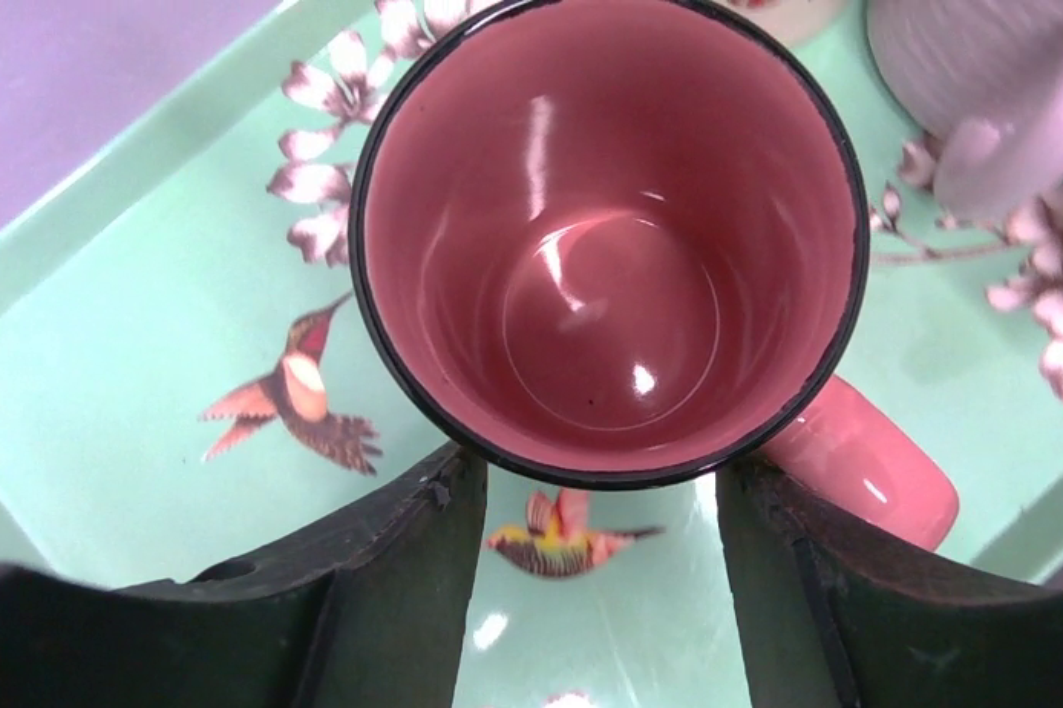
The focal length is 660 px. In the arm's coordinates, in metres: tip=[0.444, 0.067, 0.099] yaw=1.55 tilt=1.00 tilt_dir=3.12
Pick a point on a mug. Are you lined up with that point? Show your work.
Mug: at (608, 222)
Going straight down, the gripper lands at: (597, 453)
Error right in the picture ~ 0.003 m
Error up in the picture ~ 0.051 m
Picture right, in the arm's axes = (cos(yaw), sin(yaw)) = (cos(1.55), sin(1.55)) = (0.021, 1.000)
Picture up, in the arm's axes = (-sin(yaw), cos(yaw)) = (-1.000, 0.021)
Move = error right * picture right + error up * picture up = 0.003 * (0.021, 1.000) + 0.051 * (-1.000, 0.021) = (-0.051, 0.004) m
Goal = tip + move = (0.444, 0.067) + (-0.051, 0.004) = (0.393, 0.071) m
Length of the move = sqrt((-0.051)**2 + 0.004**2) = 0.051 m
Lined up (within 0.02 m)? 0.051 >= 0.02, so no
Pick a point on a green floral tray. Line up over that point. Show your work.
Green floral tray: at (163, 282)
Going straight down, the gripper lands at: (597, 453)
Error right in the picture ~ -0.153 m
Error up in the picture ~ 0.060 m
Picture right, in the arm's axes = (cos(yaw), sin(yaw)) = (cos(1.55), sin(1.55)) = (0.021, 1.000)
Picture up, in the arm's axes = (-sin(yaw), cos(yaw)) = (-1.000, 0.021)
Move = error right * picture right + error up * picture up = -0.153 * (0.021, 1.000) + 0.060 * (-1.000, 0.021) = (-0.063, -0.152) m
Goal = tip + move = (0.444, 0.067) + (-0.063, -0.152) = (0.381, -0.085) m
Length of the move = sqrt((-0.063)**2 + (-0.152)**2) = 0.165 m
Lined up before the move (within 0.02 m)? 0.165 >= 0.02, so no
